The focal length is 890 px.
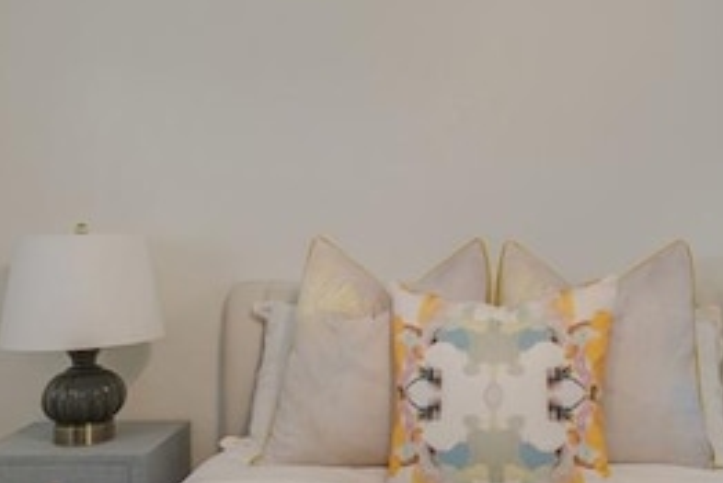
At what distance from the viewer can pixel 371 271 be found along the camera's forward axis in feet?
9.21

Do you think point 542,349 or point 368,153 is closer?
point 542,349

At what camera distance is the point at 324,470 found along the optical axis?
2.22 m

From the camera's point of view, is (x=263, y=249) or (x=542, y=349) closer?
(x=542, y=349)

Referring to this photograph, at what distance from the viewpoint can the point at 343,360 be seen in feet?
7.49

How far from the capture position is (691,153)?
2.71 meters

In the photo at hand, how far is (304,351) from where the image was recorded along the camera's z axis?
2.33 metres

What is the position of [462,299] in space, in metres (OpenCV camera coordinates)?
(0.29, 0.16, 2.50)

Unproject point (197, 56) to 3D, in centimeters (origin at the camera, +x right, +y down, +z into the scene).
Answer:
(-51, -59, 289)

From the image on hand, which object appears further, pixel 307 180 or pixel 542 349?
pixel 307 180

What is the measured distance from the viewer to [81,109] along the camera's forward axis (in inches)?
115

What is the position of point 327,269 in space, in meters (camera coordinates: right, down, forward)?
(-0.09, 0.08, 2.53)

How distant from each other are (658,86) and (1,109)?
209 cm

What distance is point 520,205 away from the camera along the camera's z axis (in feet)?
9.08

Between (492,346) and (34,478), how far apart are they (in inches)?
52.3

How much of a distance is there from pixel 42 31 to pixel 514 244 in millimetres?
1643

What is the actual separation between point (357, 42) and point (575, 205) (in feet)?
2.83

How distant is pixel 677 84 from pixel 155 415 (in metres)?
1.96

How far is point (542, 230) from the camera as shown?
2.76m

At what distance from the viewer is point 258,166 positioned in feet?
9.41

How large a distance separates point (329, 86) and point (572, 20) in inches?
31.5
